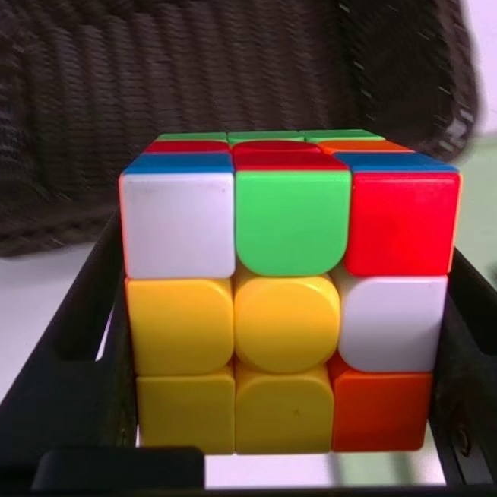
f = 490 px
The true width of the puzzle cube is 0.020m.
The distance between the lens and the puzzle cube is 0.092m.
